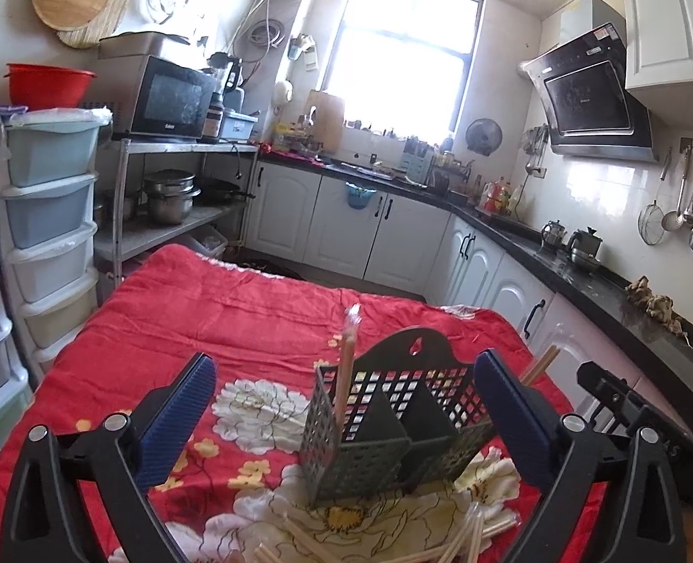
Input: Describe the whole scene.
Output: This is a kitchen with white cabinets, a dark countertop running along two walls, and a bright window. In the foreground, a red floral cloth holds a dark perforated caddy and some loose wooden sticks, with two gripper fingers at the bottom edge of the view. A metal rack with a microwave and pots stands on the left, beside a stack of plastic drawers.
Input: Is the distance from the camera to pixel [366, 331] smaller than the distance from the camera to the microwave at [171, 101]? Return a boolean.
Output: true
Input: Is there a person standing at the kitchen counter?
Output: No, nobody is standing at the counter.
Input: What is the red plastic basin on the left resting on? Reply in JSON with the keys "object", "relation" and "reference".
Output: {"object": "red plastic basin", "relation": "on", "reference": "stack of plastic drawers"}
